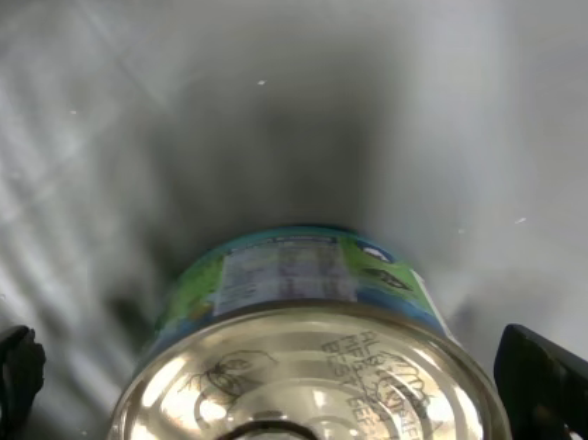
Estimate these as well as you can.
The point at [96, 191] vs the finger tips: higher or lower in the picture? The point at [96, 191] is higher in the picture.
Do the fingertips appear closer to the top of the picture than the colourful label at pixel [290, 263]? No.
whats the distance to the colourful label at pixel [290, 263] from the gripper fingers The gap between the jaw tips and the colourful label at pixel [290, 263] is about 0.020 metres.
